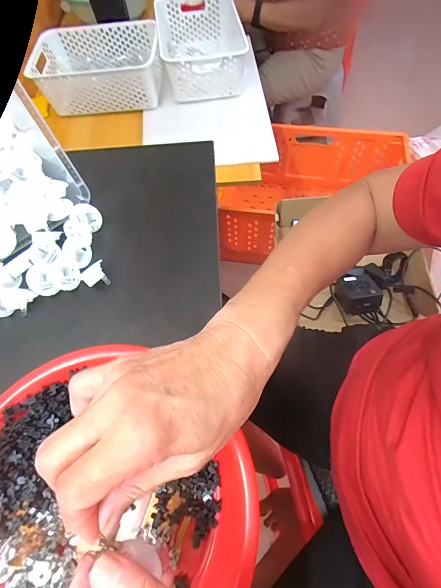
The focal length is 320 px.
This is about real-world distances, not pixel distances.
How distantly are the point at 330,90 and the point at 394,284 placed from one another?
3.268 ft

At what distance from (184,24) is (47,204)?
2.925 ft

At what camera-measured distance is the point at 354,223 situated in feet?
0.87

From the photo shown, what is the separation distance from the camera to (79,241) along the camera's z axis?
13.90 inches

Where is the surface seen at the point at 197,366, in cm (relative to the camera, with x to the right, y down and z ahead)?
(-1.2, 4.0, 17.8)

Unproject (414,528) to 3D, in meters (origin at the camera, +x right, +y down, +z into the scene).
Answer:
(0.151, 0.183, 0.249)

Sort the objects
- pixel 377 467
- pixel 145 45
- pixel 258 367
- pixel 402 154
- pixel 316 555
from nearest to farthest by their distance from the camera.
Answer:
pixel 258 367
pixel 377 467
pixel 316 555
pixel 145 45
pixel 402 154

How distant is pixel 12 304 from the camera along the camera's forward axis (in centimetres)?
32.4

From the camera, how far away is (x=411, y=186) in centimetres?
23.6

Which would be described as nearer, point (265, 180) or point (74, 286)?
point (74, 286)

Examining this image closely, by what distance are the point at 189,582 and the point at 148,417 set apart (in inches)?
6.54

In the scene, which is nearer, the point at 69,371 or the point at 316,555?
the point at 69,371

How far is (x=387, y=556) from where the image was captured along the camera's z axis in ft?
0.95

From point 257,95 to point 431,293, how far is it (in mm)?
649

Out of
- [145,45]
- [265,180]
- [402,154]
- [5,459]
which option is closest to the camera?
[5,459]

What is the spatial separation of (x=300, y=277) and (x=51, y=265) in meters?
0.26

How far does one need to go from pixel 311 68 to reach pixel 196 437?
1.37 m

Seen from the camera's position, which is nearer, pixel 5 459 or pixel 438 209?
pixel 438 209

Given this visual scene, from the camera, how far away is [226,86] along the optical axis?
0.81m

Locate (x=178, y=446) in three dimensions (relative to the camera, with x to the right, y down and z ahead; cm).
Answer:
(-2.0, 7.3, 15.5)

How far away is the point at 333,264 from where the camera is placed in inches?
9.91

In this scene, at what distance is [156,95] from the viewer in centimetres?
81.9

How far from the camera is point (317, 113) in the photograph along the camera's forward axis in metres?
1.65
